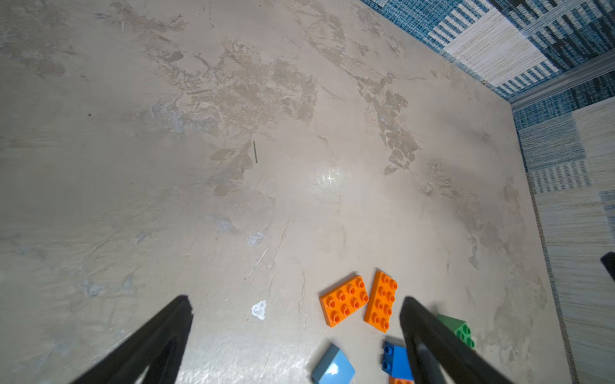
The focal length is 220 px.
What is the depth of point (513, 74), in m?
0.602
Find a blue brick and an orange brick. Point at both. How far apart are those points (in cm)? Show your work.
Blue brick: pixel (334, 371), depth ≈ 22.7 cm
Orange brick: pixel (347, 298), depth ≈ 26.1 cm
Offset in the image plane ≈ 6.0 cm
Depth offset = 26.1 - 22.7 = 3.4 cm
Straight-line distance = sqrt(offset in the image plane^2 + depth offset^2) = sqrt(6.0^2 + 3.4^2) = 6.9 cm
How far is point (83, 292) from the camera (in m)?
0.173
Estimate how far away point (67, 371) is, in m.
0.160
